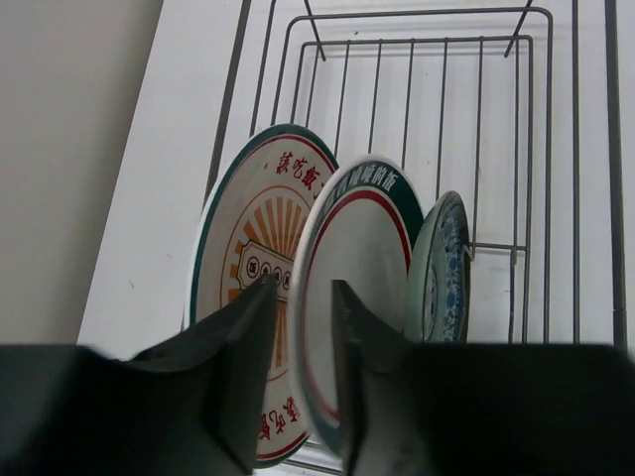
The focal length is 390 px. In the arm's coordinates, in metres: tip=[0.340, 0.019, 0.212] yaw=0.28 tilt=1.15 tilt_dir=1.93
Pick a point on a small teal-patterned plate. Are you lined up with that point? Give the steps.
Small teal-patterned plate: at (438, 297)
Going straight down, the gripper lands at: (322, 299)
Gap right in the picture: about 0.067 m
Gap up in the picture: about 0.011 m
Picture right, in the arm's axes = (cos(yaw), sin(yaw)) = (cos(0.28), sin(0.28)) = (0.961, 0.276)
Picture up, in the arm's axes = (-sin(yaw), cos(yaw)) = (-0.276, 0.961)
Move = gap right * picture right + gap up * picture up = 0.067 * (0.961, 0.276) + 0.011 * (-0.276, 0.961) = (0.061, 0.029) m
Goal = tip + move = (0.340, 0.019) + (0.061, 0.029) = (0.401, 0.048) m
Length of the move = sqrt(0.061^2 + 0.029^2) = 0.068 m
Lined up (within 0.02 m)? 0.068 >= 0.02, so no
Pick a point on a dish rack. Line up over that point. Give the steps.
Dish rack: at (440, 89)
Going straight down, the gripper lands at: (322, 299)
Gap right in the picture: about 0.087 m
Gap up in the picture: about 0.212 m
Picture right, in the arm's axes = (cos(yaw), sin(yaw)) = (cos(0.28), sin(0.28)) = (0.961, 0.276)
Picture up, in the arm's axes = (-sin(yaw), cos(yaw)) = (-0.276, 0.961)
Move = gap right * picture right + gap up * picture up = 0.087 * (0.961, 0.276) + 0.212 * (-0.276, 0.961) = (0.025, 0.228) m
Goal = tip + move = (0.340, 0.019) + (0.025, 0.228) = (0.365, 0.247) m
Length of the move = sqrt(0.025^2 + 0.228^2) = 0.229 m
Lined up to begin with (within 0.02 m)? 0.229 >= 0.02, so no
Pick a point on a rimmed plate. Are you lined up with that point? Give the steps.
Rimmed plate: at (256, 208)
Going straight down, the gripper lands at: (322, 299)
Gap right in the picture: about -0.041 m
Gap up in the picture: about 0.053 m
Picture right, in the arm's axes = (cos(yaw), sin(yaw)) = (cos(0.28), sin(0.28)) = (0.961, 0.276)
Picture up, in the arm's axes = (-sin(yaw), cos(yaw)) = (-0.276, 0.961)
Move = gap right * picture right + gap up * picture up = -0.041 * (0.961, 0.276) + 0.053 * (-0.276, 0.961) = (-0.054, 0.040) m
Goal = tip + move = (0.340, 0.019) + (-0.054, 0.040) = (0.286, 0.059) m
Length of the move = sqrt((-0.054)^2 + 0.040^2) = 0.067 m
Lined up (within 0.02 m)? 0.067 >= 0.02, so no
